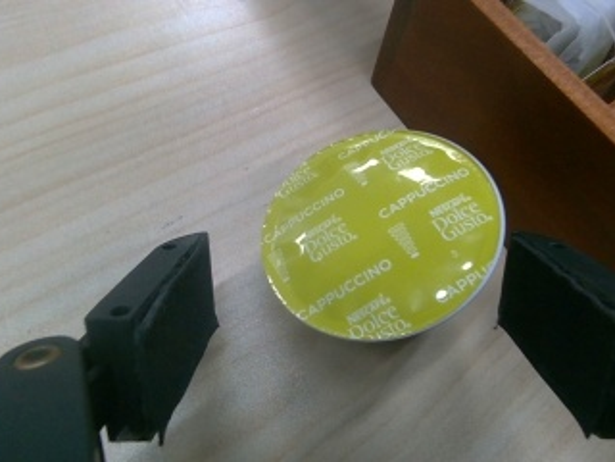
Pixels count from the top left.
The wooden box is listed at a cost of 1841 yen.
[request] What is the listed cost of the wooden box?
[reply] 1841 yen
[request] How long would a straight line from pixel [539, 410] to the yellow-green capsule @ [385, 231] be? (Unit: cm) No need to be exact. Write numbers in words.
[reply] eight centimetres
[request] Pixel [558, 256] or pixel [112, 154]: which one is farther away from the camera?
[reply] pixel [112, 154]
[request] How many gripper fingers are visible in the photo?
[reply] Two
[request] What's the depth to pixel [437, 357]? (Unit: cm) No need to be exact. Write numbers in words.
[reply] twelve centimetres
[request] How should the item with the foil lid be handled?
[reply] Grip its rim gently, without puncturing the foil
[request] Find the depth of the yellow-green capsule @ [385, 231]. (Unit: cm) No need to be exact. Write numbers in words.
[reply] eight centimetres
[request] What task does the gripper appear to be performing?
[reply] Picking up a coffee capsule
